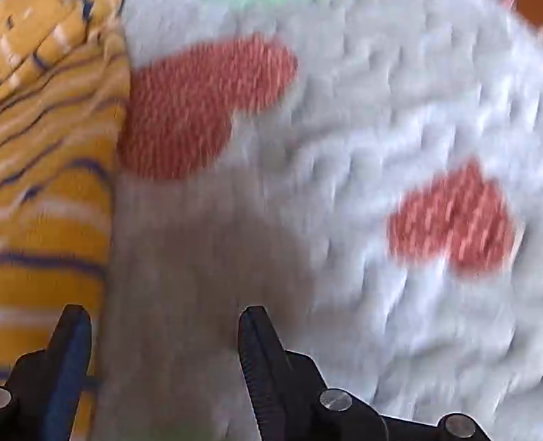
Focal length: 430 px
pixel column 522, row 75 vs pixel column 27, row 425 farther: Pixel column 522, row 75.
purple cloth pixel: Not in view.
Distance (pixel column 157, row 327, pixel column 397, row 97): 13.0 centimetres.
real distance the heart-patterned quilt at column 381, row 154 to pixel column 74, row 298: 12.5 centimetres.
